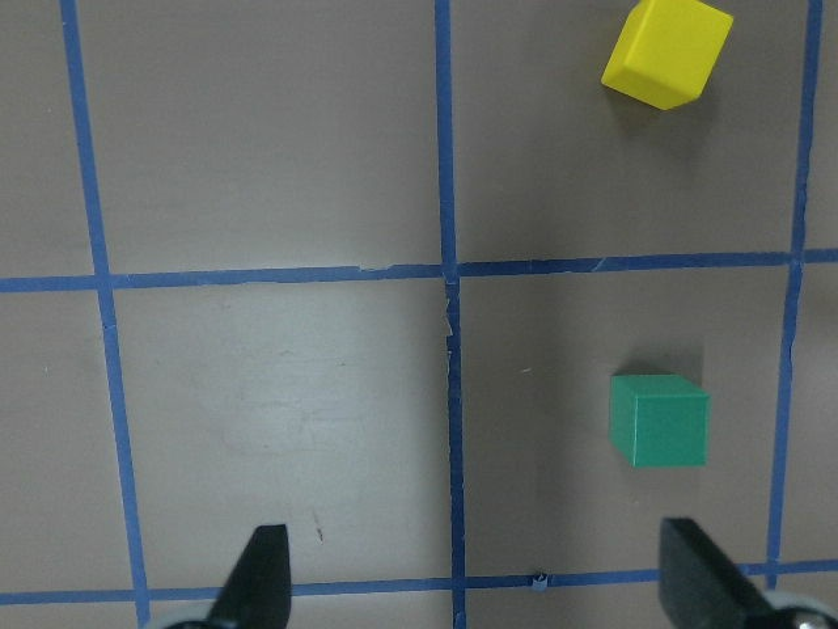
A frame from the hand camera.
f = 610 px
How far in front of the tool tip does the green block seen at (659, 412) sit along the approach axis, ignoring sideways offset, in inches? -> 9.1 inches
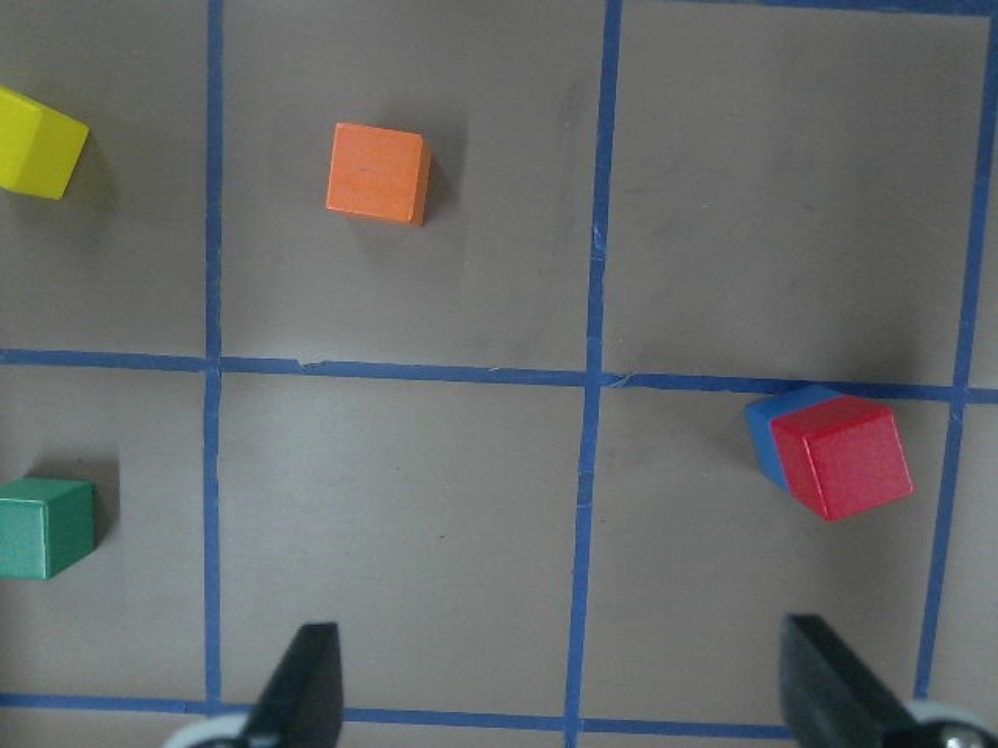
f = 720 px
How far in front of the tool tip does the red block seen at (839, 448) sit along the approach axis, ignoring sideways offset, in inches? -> 8.6 inches
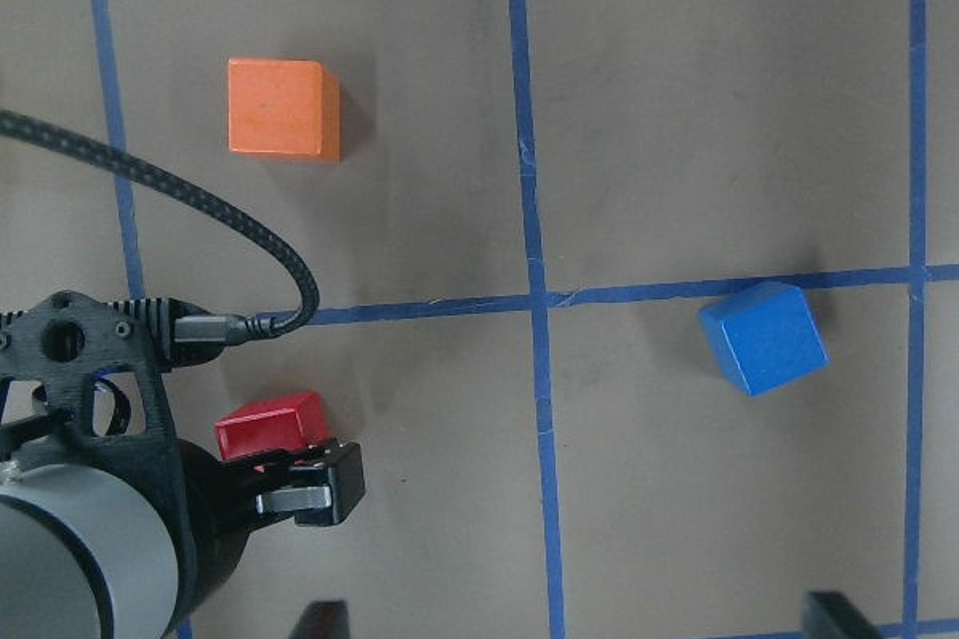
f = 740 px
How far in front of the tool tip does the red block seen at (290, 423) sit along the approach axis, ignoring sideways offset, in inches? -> 10.2 inches
